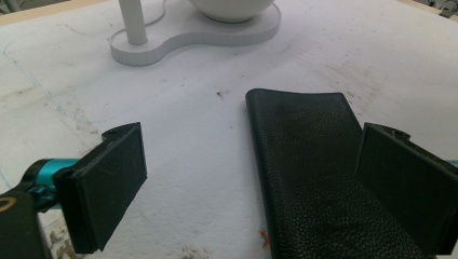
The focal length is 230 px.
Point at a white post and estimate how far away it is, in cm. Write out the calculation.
Pixel: (134, 39)
Edge pixels: (124, 24), (143, 19)
Size in the image = √((143 - 124)² + (24 - 19)²) = 20 px
Real size ≈ 2.0 cm
Depth = focal length × real size / size in the image = 230 × 2.0 / 20 = 23.0 cm
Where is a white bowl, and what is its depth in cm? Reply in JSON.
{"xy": [229, 11], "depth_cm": 28.0}
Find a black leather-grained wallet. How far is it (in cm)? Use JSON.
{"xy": [334, 219], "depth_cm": 14.2}
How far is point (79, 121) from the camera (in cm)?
19.1
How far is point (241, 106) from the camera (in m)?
0.228
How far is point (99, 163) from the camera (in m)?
0.061
